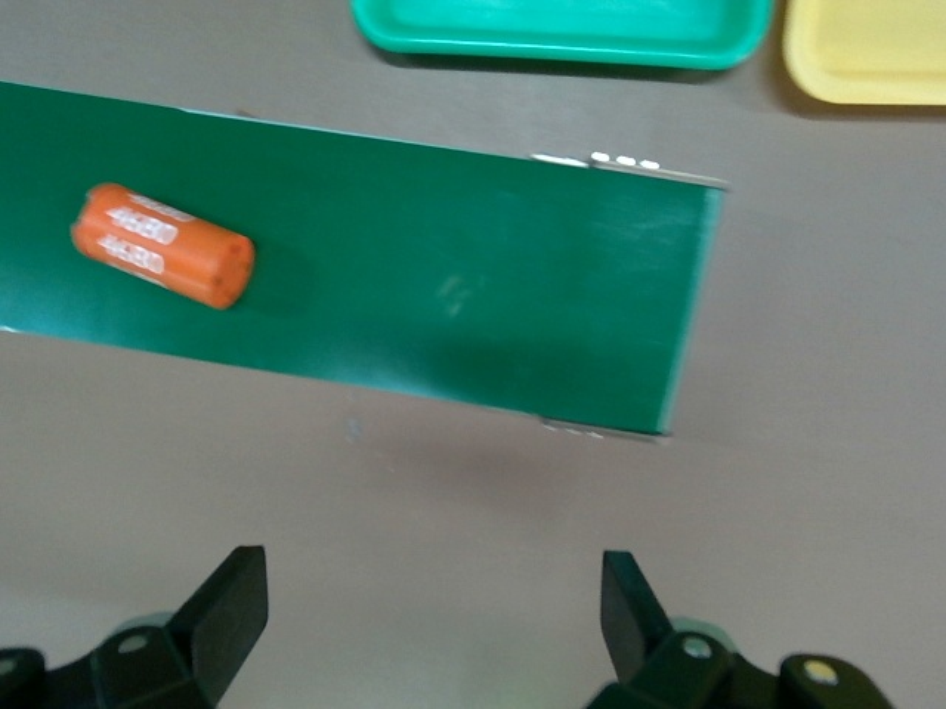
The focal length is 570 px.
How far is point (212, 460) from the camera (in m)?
0.452
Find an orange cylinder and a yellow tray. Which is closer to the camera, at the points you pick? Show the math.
Orange cylinder: at (126, 229), depth ~ 31.4 cm
Yellow tray: at (852, 50), depth ~ 35.8 cm
Compare the depths: 31.4 < 35.8
Answer: orange cylinder
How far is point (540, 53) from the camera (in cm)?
35.1
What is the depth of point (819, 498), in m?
0.430
